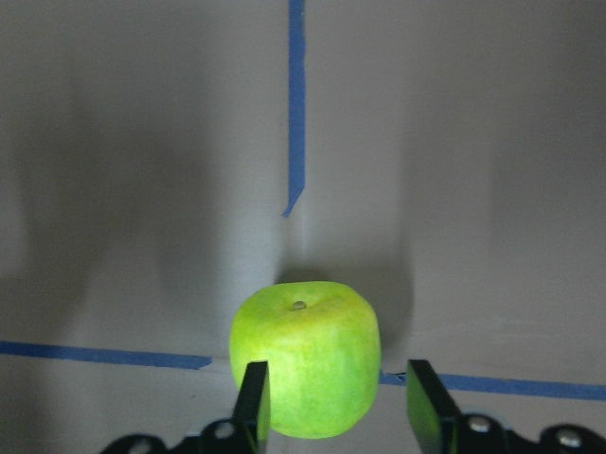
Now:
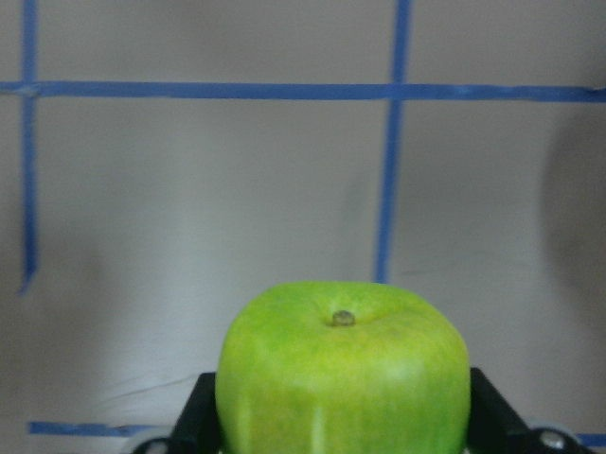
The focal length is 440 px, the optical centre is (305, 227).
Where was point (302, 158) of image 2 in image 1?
out of view
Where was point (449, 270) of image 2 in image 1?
out of view
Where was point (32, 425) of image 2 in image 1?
hidden
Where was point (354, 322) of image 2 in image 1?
moved
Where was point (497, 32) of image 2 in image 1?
out of view
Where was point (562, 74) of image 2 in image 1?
out of view
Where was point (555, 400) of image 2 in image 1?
out of view
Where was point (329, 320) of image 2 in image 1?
moved
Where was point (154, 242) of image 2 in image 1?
[448, 155]
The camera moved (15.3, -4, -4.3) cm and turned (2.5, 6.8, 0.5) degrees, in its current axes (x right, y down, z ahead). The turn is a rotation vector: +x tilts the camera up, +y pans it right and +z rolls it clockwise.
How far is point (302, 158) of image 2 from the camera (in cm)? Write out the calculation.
Same point in image 1: out of view, so can't triangulate
Estimated depth ~ 29.2 cm
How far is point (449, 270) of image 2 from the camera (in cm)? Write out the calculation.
Same point in image 1: out of view, so can't triangulate
Estimated depth ~ 29.7 cm
